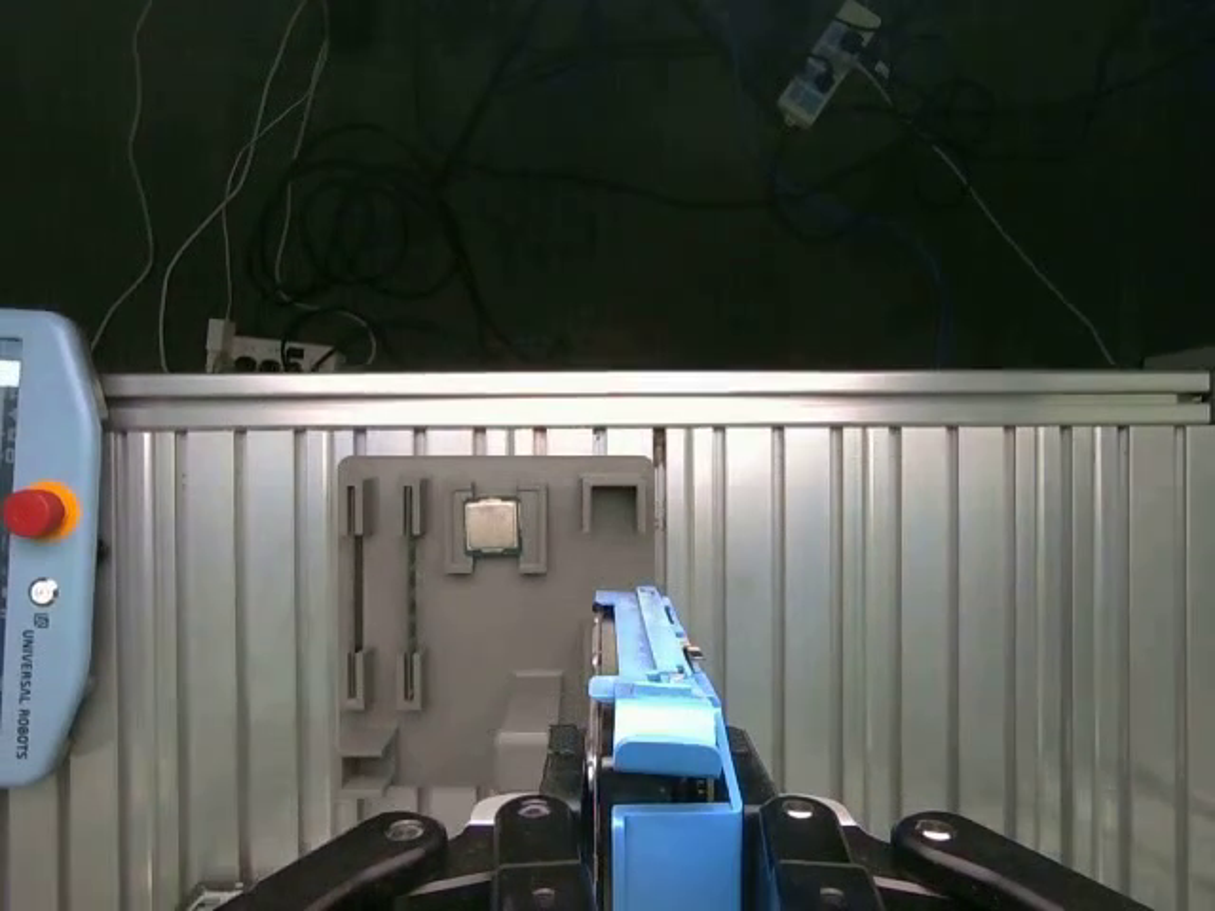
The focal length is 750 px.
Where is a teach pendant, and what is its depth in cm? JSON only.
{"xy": [38, 572], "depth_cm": 45.8}
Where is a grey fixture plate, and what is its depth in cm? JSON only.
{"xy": [496, 617], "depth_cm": 49.1}
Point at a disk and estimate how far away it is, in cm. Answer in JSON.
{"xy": [654, 733], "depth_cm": 12.8}
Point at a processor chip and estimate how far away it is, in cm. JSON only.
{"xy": [492, 526], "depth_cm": 47.9}
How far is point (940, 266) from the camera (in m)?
1.357
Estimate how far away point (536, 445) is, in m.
0.503
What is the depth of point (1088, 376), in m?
0.508
